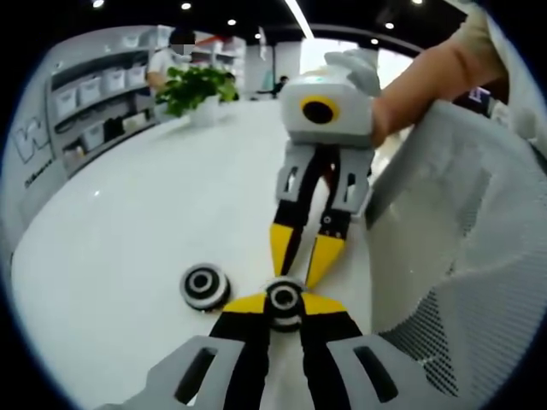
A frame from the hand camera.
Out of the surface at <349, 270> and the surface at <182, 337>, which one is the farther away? surface at <349, 270>
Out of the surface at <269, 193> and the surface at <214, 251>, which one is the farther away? surface at <269, 193>
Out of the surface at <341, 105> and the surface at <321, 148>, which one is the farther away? surface at <321, 148>
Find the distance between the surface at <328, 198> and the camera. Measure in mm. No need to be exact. 147
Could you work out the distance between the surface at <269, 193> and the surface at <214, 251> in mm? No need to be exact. 120
